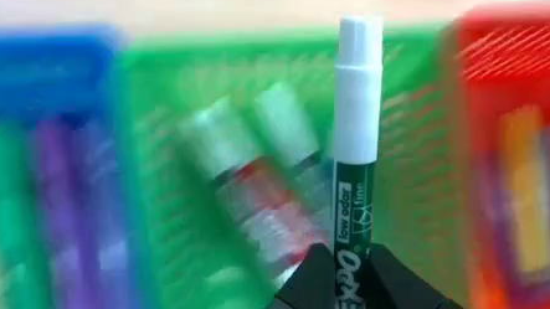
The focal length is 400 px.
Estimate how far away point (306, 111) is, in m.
0.17
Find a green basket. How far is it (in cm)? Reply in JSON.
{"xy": [207, 286], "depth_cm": 17.9}
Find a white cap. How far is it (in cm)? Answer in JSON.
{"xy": [284, 122], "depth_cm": 16.6}
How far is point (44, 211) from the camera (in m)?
0.15
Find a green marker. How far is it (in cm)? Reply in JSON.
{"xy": [359, 58], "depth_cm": 7.9}
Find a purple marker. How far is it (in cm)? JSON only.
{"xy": [75, 264], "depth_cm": 15.7}
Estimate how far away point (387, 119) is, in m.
0.18
